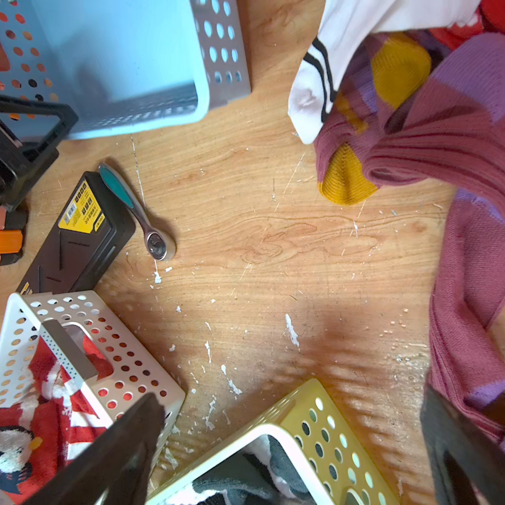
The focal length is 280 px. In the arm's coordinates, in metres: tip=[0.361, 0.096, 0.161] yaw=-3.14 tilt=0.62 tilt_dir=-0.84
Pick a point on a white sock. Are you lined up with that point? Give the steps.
White sock: at (352, 18)
Going straight down, the gripper lands at: (372, 311)
Gap right in the picture ≈ 0.000 m
Gap up in the picture ≈ 0.169 m
Picture right, in the arm's axes = (cos(yaw), sin(yaw)) = (cos(-3.14), sin(-3.14)) = (-1.000, -0.002)
Picture up, in the arm's axes = (-sin(yaw), cos(yaw)) = (0.002, -1.000)
Move = gap right · picture right + gap up · picture up = 0.000 · (-1.000, -0.002) + 0.169 · (0.002, -1.000) = (0.000, -0.169) m
Goal = tip + move = (0.361, 0.096) + (0.000, -0.169) = (0.361, -0.073) m
Distance to move = √(0.000² + (-0.169)²) = 0.169 m
Lined up (within 0.02 m)? 0.169 ≥ 0.02, so no
